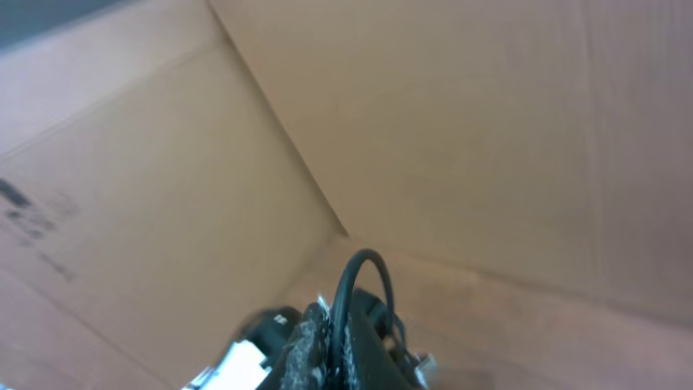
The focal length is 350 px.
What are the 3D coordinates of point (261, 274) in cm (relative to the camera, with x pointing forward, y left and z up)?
(103.8, 24.2, -23.9)

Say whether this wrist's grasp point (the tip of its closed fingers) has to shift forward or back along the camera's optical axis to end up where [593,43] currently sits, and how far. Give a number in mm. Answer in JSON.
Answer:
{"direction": "forward", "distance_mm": 277}

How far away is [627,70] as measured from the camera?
1.212ft

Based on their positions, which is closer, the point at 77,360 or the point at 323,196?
the point at 77,360

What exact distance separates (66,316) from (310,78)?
0.735 m

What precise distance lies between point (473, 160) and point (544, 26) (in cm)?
23.8

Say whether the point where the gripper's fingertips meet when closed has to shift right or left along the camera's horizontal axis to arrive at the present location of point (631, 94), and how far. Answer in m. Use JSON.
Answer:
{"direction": "right", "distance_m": 0.317}

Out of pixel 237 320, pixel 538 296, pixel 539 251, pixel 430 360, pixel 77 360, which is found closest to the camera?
pixel 430 360

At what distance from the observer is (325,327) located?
81 millimetres

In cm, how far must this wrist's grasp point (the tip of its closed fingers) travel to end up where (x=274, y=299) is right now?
103.4

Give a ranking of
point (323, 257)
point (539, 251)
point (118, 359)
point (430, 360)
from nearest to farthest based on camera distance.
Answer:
point (430, 360) → point (539, 251) → point (118, 359) → point (323, 257)

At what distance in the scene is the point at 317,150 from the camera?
89.5 cm

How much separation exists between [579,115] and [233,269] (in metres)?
0.873

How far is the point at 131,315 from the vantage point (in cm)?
83.3

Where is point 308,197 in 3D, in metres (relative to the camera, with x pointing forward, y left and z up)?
(1.104, 0.111, -0.013)

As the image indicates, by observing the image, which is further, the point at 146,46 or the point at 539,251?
the point at 146,46

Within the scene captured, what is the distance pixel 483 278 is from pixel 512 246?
0.132 meters

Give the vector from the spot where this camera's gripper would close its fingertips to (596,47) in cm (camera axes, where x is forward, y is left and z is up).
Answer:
(27.8, -27.1, 19.2)

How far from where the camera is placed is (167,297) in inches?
34.71

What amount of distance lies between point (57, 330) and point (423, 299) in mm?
802

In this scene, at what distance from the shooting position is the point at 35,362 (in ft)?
2.400

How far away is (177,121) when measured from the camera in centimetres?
84.9

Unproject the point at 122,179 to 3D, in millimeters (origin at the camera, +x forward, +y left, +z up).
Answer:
(793, 501, 32)

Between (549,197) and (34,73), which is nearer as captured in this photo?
(549,197)

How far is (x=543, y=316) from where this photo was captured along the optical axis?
64.4 cm

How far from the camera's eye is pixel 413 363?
1.481 feet

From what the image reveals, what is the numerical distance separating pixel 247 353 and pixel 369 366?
1.052ft
